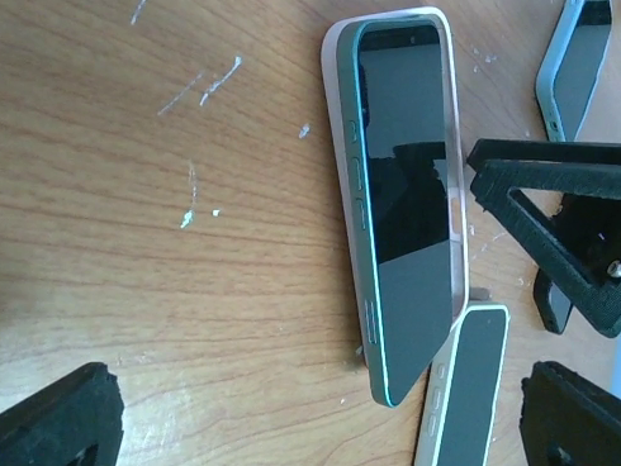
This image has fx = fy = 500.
- Which of the point at <394, 169> and the point at <422, 451> is at the greater distance from the camera?
= point at <422, 451>
- Please tell me the depth of the point at <389, 5> as seen from the camera. Report lengths in millimetres. Digits only.
= 196
- distance camera the pale phone case near <453, 134>
Report lengths in millimetres. Digits only.
= 220
- How far into the scene is the point at <487, 82>, counting from the camera in millimetres? Digits only.
= 272
- I want to know how far the point at <156, 403> is from the camera. Report lengths in millimetres. Digits only.
= 140
- Judging from the image, how far is the point at <422, 451> from the pale phone case near <453, 134> in millimetres? Digits only.
= 162
- Length of the straight line joining the point at <487, 82> and the point at <394, 169> in millimetres? Digits only.
= 128
